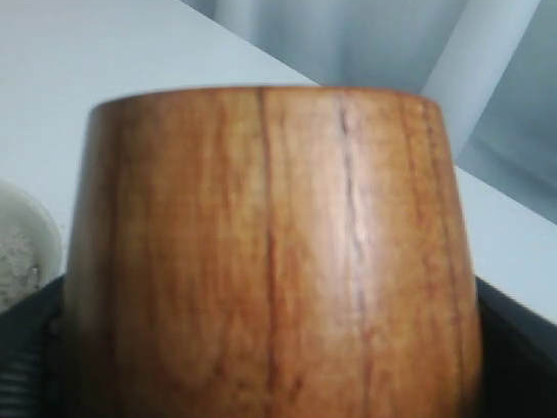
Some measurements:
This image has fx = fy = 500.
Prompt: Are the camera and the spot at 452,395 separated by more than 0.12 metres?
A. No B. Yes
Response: A

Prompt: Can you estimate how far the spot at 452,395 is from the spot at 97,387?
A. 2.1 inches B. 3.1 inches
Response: A

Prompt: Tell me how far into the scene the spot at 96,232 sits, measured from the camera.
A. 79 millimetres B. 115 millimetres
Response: A

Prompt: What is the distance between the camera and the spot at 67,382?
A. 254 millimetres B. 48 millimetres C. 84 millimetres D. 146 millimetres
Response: C

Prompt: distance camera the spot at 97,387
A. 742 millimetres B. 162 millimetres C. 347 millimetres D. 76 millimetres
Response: D

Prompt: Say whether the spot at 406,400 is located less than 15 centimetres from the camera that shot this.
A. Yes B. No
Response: A

